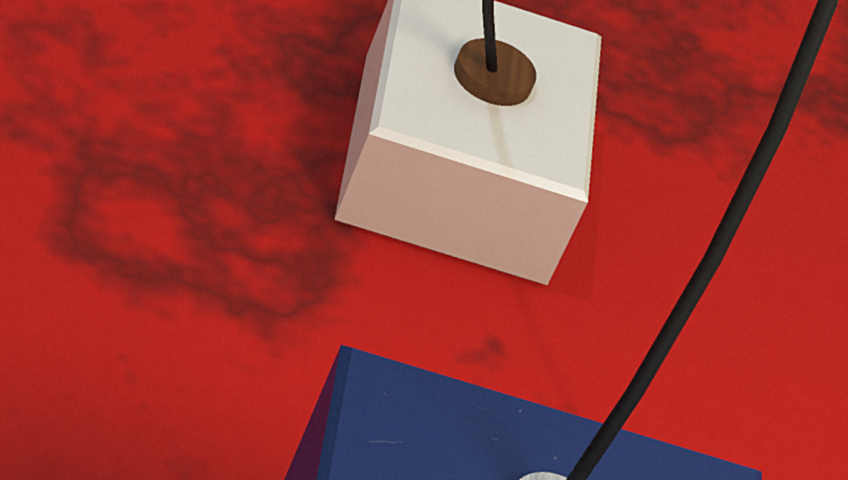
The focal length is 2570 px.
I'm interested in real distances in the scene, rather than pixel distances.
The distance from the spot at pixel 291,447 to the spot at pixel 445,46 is 14.3 cm.
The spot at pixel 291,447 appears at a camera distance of 67.5 cm.
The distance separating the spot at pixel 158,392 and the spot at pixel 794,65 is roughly 28.6 cm.
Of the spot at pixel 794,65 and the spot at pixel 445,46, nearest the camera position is the spot at pixel 794,65.
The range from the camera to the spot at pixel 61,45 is 76.2 cm.
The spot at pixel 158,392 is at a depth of 67.5 cm.
